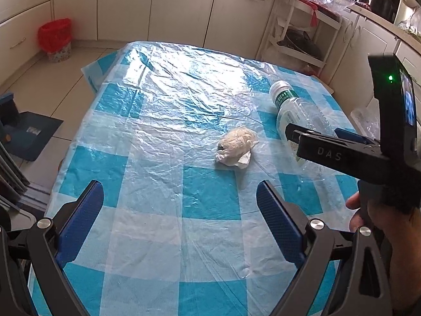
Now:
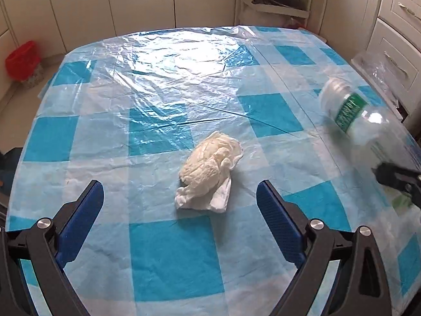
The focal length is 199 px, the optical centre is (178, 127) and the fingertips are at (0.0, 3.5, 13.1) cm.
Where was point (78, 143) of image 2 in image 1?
[146, 109]
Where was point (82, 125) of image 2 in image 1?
[149, 99]
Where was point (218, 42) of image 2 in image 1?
[248, 71]
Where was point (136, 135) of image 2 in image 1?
[190, 115]
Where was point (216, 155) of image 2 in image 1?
[244, 136]
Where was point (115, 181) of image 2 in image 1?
[175, 139]
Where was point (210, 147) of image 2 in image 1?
[240, 132]
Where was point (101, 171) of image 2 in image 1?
[165, 130]
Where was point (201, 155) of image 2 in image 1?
[235, 134]
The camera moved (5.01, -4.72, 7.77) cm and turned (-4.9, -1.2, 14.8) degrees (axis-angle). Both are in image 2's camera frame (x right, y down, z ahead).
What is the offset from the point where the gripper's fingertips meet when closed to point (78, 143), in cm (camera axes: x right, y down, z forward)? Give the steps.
In image 1: (146, 109)
Lens distortion: too large to triangulate
Depth by eye ≈ 16.6 cm
Right of the camera ≈ -9.2 cm
Down from the camera ≈ 1.4 cm
Offset = (right, down, depth) - fingertips = (-9.2, 1.4, 16.6) - (0.0, 3.5, 13.1) = (-9.2, -2.1, 3.5) cm
Would the fingertips close on that exact spot? no
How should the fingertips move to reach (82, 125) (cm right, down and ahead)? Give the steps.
In image 1: (149, 99)
Lens distortion: too large to triangulate
Depth by eye ≈ 18.0 cm
Right of the camera ≈ -9.5 cm
Down from the camera ≈ -0.2 cm
Offset = (right, down, depth) - fingertips = (-9.5, -0.2, 18.0) - (0.0, 3.5, 13.1) = (-9.5, -3.7, 4.9) cm
Would the fingertips close on that exact spot? no
